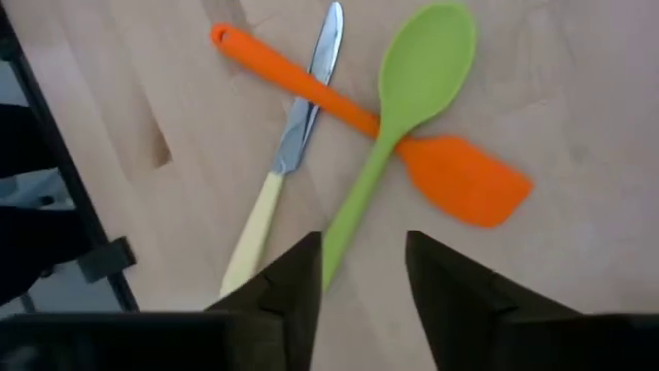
(1) which of pixel (611, 310) and pixel (115, 227) does the camera see from farther away
A) pixel (611, 310) B) pixel (115, 227)
Solution: B)
(2) Judge whether pixel (340, 150) lies more than 10 cm away from the camera.
A) Yes B) No
Solution: A)
(3) Distance of pixel (143, 105) from the lens?
A) 13 cm B) 25 cm C) 36 cm D) 18 cm
Solution: B)
